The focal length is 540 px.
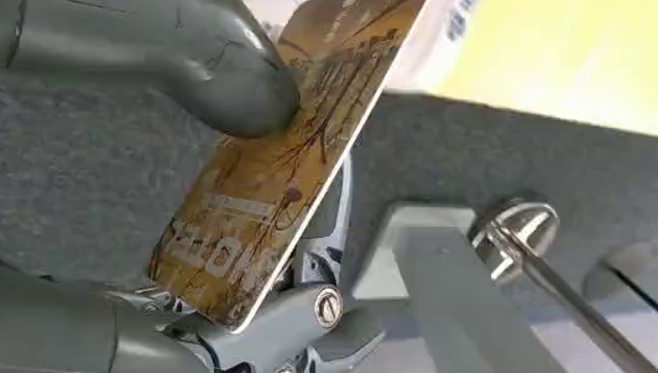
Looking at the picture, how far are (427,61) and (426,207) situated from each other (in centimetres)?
118.5

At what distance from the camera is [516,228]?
161.5 cm

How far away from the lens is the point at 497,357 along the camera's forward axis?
1136mm

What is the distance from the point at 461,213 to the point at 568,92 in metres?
1.191

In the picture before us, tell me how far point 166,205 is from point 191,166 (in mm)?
97

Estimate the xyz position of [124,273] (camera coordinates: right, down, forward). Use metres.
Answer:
(-0.431, 0.182, 1.084)

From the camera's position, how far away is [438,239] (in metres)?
1.425

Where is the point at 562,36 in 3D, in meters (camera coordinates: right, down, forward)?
(0.114, -0.074, 0.277)

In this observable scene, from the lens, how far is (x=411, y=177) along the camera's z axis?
1328mm

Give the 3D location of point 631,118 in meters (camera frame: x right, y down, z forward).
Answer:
(0.179, -0.041, 0.338)

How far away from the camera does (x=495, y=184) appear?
1.484 m

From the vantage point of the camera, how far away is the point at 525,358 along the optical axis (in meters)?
1.157

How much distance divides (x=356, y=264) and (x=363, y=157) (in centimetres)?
33.2

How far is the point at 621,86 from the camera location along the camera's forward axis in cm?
31.7

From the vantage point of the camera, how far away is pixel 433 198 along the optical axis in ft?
4.615

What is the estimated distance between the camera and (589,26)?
28.1 cm
